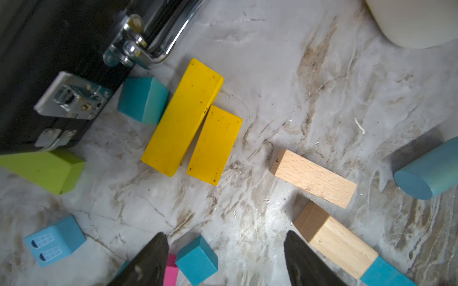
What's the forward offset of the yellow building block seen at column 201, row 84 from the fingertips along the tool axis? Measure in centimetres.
7.4 centimetres
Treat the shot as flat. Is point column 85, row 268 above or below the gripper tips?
below
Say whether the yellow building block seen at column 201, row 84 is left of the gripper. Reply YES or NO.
YES
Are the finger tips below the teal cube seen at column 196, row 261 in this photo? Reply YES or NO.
NO
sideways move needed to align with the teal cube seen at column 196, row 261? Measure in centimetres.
left 2.7 centimetres
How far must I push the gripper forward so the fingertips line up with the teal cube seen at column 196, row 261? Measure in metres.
0.025 metres
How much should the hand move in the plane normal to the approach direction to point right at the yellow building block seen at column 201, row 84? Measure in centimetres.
left 2.0 centimetres; up 7.3 centimetres
